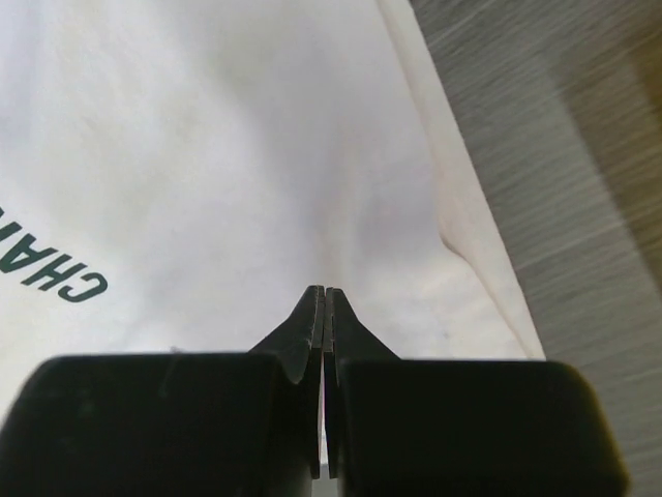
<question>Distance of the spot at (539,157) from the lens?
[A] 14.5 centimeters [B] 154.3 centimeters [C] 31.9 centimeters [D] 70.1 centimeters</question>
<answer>[A] 14.5 centimeters</answer>
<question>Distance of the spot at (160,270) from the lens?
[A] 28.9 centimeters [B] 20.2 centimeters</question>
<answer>[B] 20.2 centimeters</answer>
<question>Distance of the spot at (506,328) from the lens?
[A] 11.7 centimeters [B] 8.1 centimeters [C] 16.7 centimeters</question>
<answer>[C] 16.7 centimeters</answer>
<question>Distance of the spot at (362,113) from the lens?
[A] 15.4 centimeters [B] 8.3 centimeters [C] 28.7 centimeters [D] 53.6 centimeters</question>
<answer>[A] 15.4 centimeters</answer>
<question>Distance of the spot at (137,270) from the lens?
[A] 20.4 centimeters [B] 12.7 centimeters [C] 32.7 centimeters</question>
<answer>[A] 20.4 centimeters</answer>
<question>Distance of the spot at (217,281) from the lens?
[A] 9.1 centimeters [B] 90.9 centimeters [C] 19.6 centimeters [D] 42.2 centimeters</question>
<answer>[C] 19.6 centimeters</answer>
